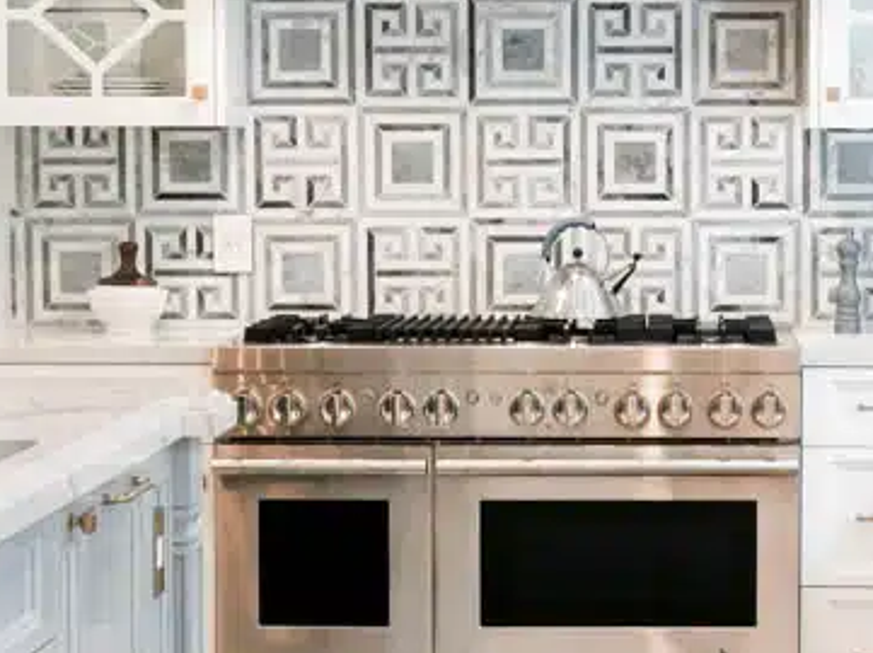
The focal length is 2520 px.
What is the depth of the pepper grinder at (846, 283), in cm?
575.0
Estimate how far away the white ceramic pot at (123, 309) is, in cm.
557.0
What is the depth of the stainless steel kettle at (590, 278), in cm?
563.3
